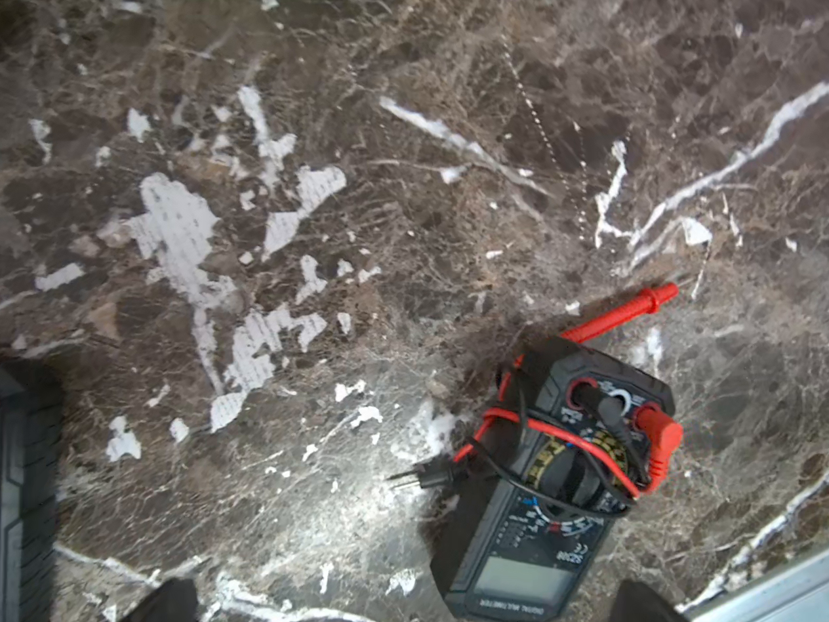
- When laying out callouts, which side of the red probe @ 624,311, right or left, is nearer the gripper?
= left
- If I nudge the red probe @ 624,311 horizontally to decrease its separation from the gripper, does it move left or right?
= left
